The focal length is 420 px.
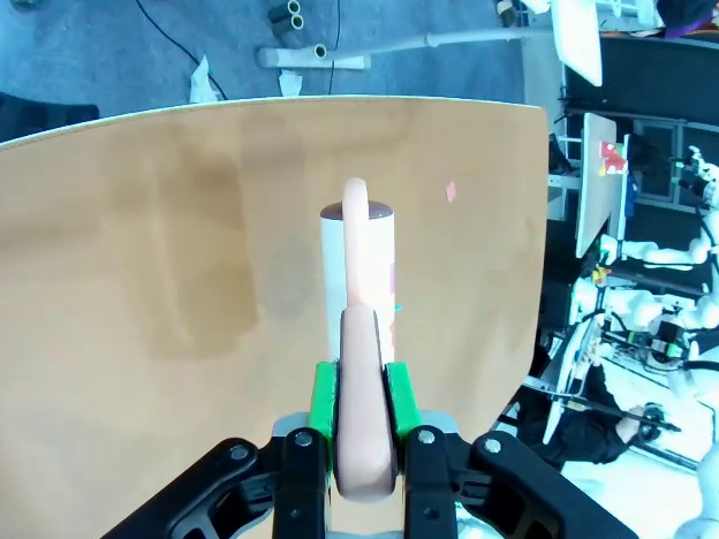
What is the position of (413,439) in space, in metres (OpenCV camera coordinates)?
(0.015, 0.047, 0.108)

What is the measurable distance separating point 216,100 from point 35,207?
40.33 inches

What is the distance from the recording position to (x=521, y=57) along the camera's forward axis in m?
2.774

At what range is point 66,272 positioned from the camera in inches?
6.82

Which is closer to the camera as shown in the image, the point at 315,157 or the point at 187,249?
the point at 187,249

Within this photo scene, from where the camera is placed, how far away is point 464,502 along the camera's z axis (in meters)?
0.102

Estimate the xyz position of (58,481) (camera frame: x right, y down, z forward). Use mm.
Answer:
(-174, 122, 173)

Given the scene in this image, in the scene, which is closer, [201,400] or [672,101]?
[201,400]

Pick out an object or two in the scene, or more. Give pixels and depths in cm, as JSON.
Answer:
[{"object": "table", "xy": [164, 280], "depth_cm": 21.9}, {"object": "roller", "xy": [356, 268], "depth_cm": 16.7}]

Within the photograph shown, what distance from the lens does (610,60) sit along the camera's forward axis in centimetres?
343.6

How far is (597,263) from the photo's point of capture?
6.807 feet

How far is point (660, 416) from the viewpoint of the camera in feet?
4.881

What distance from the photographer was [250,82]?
3.673 ft

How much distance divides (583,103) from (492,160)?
4298 mm

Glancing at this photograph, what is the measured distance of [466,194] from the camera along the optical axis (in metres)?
0.488

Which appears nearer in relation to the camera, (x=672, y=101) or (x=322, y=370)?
(x=322, y=370)

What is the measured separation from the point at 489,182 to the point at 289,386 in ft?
1.250

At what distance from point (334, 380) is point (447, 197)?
353mm
